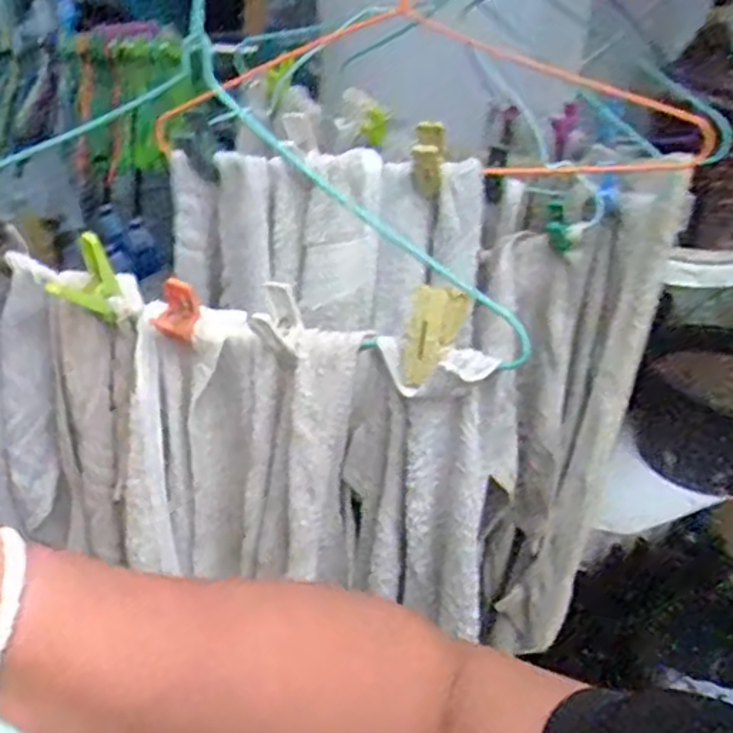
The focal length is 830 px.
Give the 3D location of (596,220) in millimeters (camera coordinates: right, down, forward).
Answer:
(198, -125, 724)

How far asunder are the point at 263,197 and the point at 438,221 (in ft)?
0.476

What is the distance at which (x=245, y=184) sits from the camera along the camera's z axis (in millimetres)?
683

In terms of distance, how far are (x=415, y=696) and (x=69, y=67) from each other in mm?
1555

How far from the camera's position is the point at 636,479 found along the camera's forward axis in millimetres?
1289

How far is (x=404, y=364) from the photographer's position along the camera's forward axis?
50.3 centimetres

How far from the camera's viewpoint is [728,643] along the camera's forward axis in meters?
1.608

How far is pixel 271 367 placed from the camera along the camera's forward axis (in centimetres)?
55.4

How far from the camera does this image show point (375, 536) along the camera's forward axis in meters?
0.579

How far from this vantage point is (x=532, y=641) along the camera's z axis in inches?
41.99

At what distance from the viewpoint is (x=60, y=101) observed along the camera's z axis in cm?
156.1

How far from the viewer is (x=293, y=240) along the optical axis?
2.258ft

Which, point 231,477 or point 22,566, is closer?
point 22,566

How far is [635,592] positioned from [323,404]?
1.347m

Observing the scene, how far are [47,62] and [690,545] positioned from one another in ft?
5.364

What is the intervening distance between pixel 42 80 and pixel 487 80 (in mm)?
954

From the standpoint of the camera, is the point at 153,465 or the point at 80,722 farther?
the point at 153,465

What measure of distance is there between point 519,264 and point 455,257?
8.3 centimetres

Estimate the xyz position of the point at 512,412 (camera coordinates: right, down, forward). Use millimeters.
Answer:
(142, 45, 807)

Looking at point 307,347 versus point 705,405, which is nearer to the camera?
point 307,347

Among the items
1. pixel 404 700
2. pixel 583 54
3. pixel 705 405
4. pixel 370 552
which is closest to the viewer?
pixel 404 700

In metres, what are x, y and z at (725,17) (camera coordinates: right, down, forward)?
(0.390, -0.379, 0.927)

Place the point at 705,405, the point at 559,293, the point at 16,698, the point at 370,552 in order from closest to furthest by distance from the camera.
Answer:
the point at 16,698, the point at 370,552, the point at 559,293, the point at 705,405
